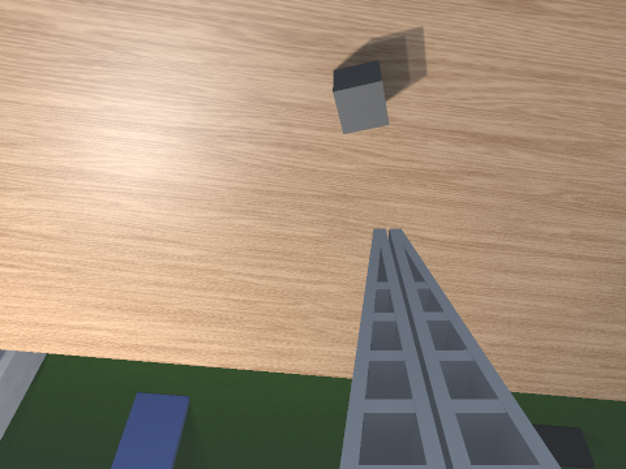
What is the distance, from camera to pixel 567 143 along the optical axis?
313 mm

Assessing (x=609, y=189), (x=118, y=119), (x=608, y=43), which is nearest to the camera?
(x=608, y=43)

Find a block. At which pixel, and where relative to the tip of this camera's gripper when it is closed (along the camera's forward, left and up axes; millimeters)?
[360, 97], offset (133, -7, 89)

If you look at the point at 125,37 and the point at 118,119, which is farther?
the point at 118,119

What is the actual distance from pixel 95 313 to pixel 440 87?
1.421ft

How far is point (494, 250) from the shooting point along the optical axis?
0.396 m

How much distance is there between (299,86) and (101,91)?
0.451 feet

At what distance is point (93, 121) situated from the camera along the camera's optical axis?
1.045ft

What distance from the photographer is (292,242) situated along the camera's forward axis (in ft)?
1.311

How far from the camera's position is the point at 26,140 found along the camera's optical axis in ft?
1.091

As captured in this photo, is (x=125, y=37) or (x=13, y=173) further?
(x=13, y=173)

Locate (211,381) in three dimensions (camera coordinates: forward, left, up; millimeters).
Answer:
(2218, 517, -753)

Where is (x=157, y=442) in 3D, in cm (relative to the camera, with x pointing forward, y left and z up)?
(217.0, 77.7, -104.1)

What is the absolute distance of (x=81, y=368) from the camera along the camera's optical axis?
216.8 centimetres

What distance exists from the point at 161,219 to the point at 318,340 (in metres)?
0.239

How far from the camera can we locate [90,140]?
1.082 feet

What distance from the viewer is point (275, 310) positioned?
0.477 meters

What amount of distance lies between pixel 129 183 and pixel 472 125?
0.273 meters
